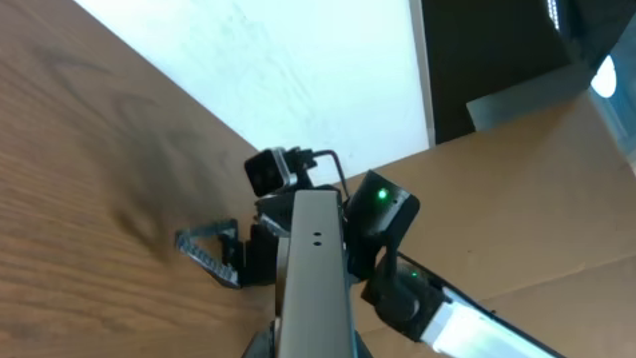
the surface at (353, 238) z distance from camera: 17.5 in
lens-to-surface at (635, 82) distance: 114.7 in
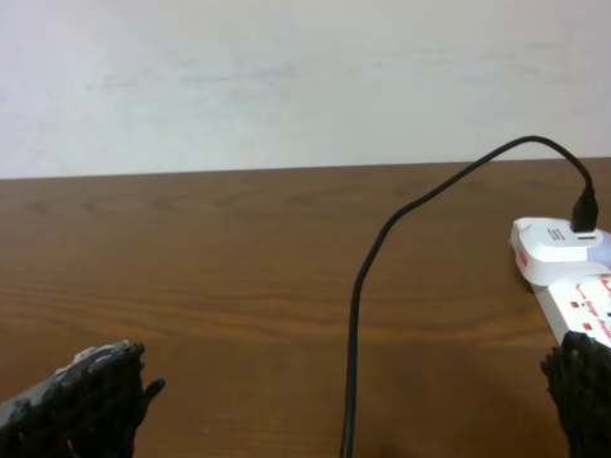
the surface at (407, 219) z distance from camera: 18.2 in
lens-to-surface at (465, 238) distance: 16.3 in
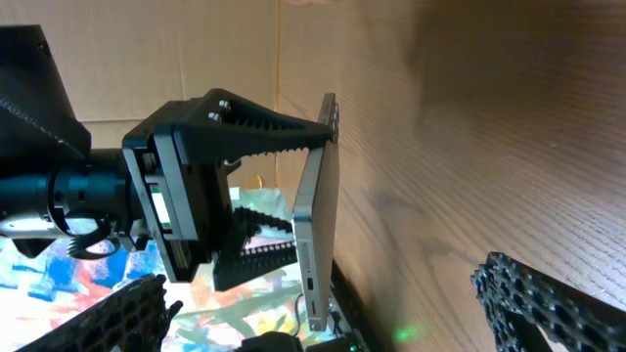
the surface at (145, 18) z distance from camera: 24.8 in
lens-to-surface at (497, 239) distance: 8.7 in
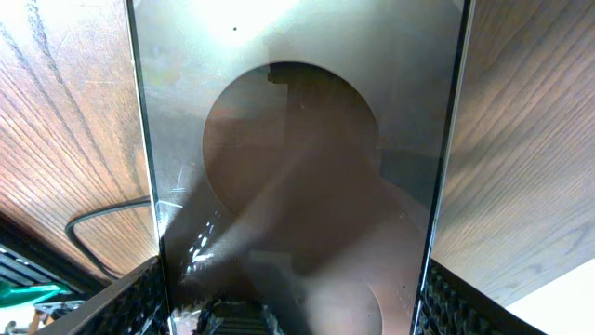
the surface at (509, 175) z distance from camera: 11.2 in
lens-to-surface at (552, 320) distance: 23.1 in
